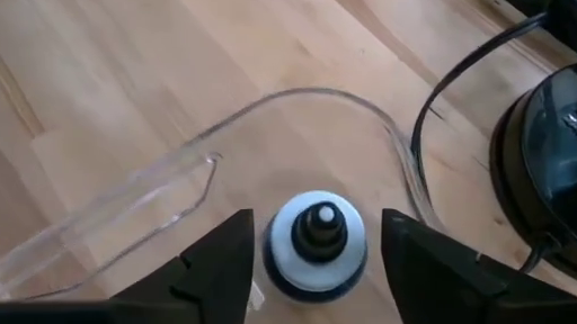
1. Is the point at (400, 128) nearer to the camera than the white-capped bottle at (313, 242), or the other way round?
The white-capped bottle at (313, 242) is nearer the lens.
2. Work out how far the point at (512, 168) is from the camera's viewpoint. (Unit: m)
Approximately 0.204 metres.
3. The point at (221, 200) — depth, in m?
Roughly 0.208 metres.
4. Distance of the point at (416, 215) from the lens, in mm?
That's 206 millimetres.
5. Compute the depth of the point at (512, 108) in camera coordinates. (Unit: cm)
22.7 centimetres.
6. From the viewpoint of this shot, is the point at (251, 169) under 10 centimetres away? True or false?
false
